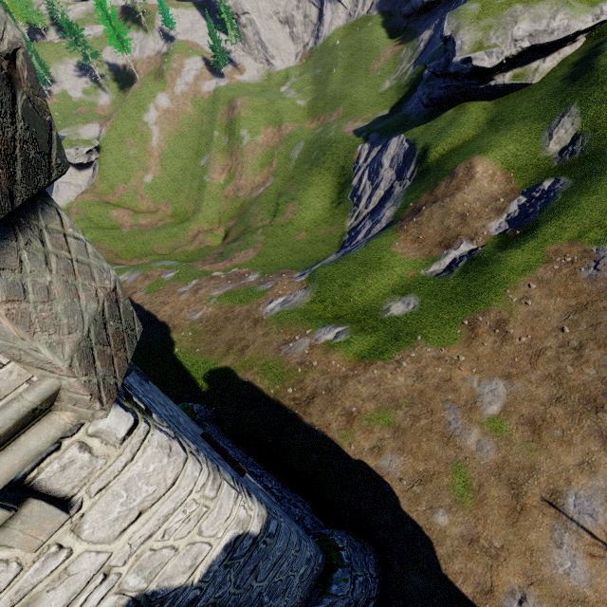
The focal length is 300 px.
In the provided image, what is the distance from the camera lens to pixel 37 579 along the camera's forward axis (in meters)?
2.71

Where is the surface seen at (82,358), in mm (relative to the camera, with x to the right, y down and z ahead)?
(-1406, 348, 1935)

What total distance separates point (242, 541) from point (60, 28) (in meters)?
107

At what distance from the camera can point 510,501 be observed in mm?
12219

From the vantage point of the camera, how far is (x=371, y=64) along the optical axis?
2122 inches

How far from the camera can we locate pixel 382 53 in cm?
5331

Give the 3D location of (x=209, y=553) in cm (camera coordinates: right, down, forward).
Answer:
(-144, 381, 462)

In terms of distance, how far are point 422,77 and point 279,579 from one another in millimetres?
56671

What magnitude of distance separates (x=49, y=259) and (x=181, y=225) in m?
56.1

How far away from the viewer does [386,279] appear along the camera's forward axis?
2366 centimetres

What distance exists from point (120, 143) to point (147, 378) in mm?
68417

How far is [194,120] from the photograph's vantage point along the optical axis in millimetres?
62781

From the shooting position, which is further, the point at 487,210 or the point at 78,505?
the point at 487,210

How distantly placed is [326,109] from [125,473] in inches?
2528

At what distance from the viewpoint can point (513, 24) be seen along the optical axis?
85.8 feet

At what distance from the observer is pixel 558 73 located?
25641mm

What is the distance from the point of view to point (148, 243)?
161ft

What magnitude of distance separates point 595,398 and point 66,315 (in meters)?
18.9

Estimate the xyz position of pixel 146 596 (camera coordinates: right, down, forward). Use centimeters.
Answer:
(-200, 372, 386)

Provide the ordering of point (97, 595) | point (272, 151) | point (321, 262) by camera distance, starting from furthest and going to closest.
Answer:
point (272, 151), point (321, 262), point (97, 595)

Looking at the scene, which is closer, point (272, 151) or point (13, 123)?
point (13, 123)

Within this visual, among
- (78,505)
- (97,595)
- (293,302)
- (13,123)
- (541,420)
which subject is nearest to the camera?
(13,123)

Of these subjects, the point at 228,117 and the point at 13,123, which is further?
the point at 228,117
